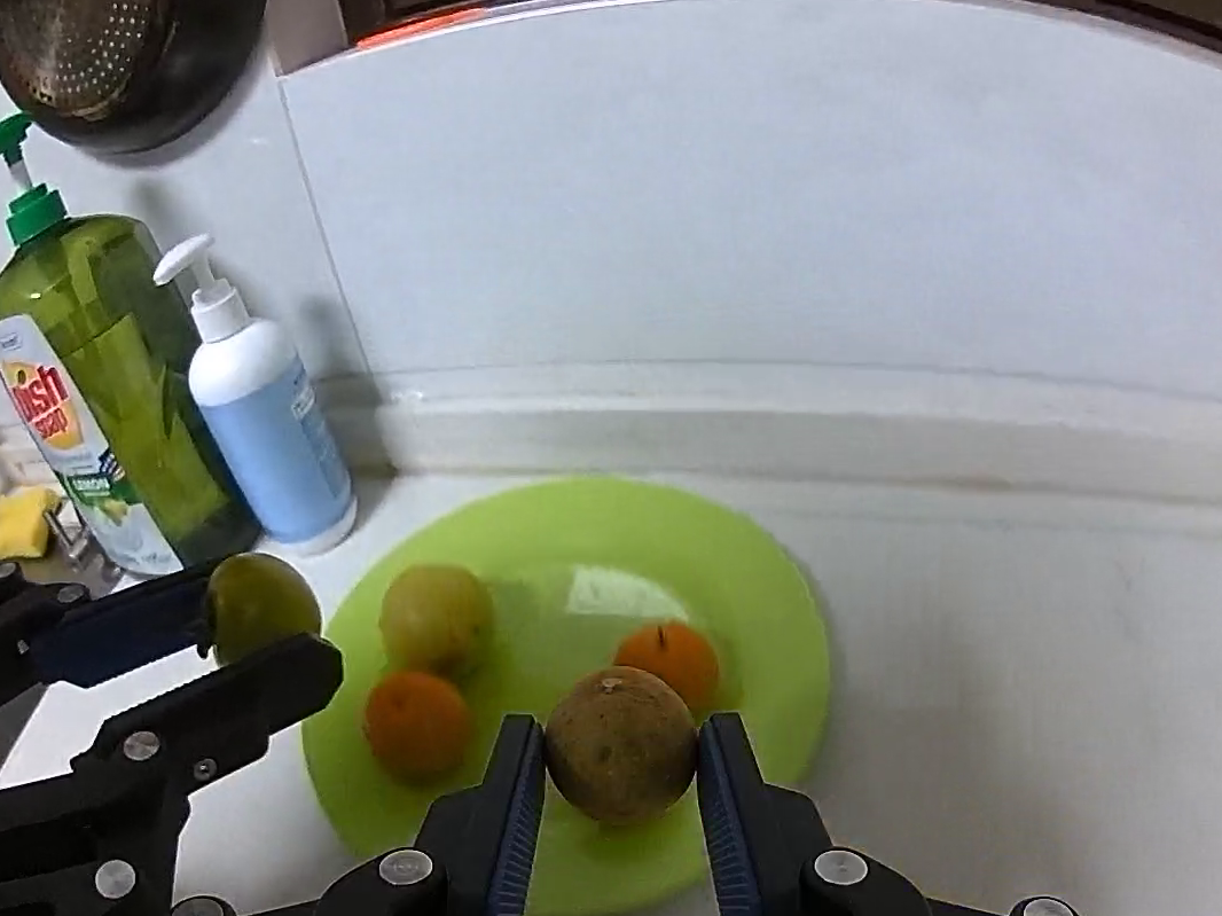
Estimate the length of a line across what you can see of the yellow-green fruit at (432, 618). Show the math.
True span: about 4.8 cm
Opposite edges: (380, 609), (492, 629)
Apparent span = sqrt((492 - 380)^2 + (629 - 609)^2) = 114 px
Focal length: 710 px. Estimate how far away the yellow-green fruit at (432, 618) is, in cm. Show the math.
Distance from the camera = focal length * true span / apparent span = 710 * 4.8 / 114 = 29.9 cm
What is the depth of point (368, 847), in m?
0.229
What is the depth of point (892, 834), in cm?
22.7
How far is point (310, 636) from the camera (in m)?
0.133
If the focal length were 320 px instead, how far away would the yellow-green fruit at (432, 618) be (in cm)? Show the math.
Distance from the camera = focal length * true span / apparent span = 320 * 4.8 / 114 = 13.5 cm
